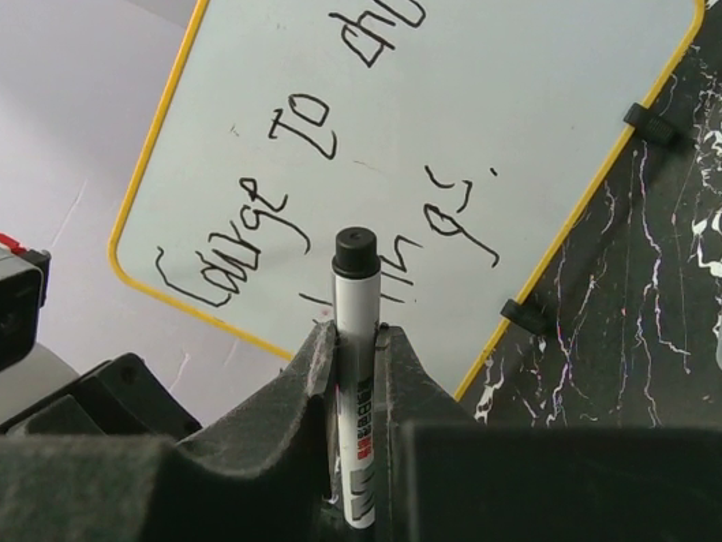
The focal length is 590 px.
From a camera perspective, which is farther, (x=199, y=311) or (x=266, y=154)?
(x=199, y=311)

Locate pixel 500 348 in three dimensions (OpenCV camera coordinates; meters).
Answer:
(0.107, 0.059, 0.449)

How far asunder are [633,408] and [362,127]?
237mm

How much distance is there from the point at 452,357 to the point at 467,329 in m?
0.024

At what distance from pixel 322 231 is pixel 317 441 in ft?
1.094

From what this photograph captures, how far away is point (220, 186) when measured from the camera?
404mm

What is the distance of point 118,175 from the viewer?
77.6 centimetres

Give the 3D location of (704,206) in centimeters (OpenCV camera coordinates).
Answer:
(19.8, -3.7, 32.9)

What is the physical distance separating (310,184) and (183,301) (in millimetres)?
129

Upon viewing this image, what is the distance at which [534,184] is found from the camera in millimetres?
386

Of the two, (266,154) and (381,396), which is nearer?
(381,396)

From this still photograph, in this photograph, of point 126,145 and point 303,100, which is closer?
point 303,100

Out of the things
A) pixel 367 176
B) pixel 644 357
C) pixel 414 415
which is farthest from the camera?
pixel 367 176

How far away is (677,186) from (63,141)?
2.304ft

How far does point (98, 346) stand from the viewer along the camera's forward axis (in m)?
0.725

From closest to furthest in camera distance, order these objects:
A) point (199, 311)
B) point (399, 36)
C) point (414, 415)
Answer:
point (414, 415)
point (399, 36)
point (199, 311)

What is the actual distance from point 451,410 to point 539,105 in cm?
32.2

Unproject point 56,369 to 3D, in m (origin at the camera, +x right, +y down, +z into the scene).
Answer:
(-0.117, 0.038, 0.233)

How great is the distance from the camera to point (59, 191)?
2.427 feet

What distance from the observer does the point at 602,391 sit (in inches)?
13.89

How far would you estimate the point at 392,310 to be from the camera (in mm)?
425

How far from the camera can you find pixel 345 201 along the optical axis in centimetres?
40.1

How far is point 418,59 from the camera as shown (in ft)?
1.200
